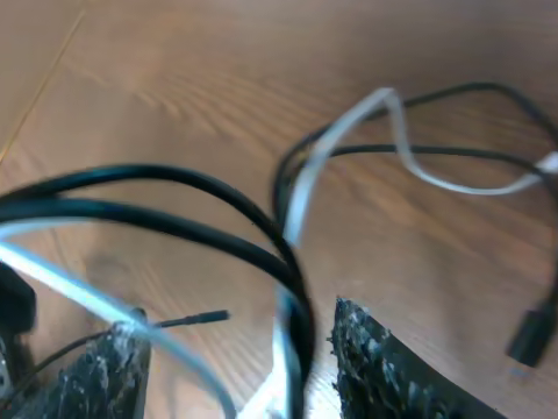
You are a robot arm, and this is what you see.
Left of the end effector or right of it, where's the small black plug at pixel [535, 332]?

right

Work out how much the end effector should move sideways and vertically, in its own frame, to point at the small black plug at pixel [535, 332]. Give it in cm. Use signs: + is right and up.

[16, -7]

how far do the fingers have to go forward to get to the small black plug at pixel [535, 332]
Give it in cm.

8

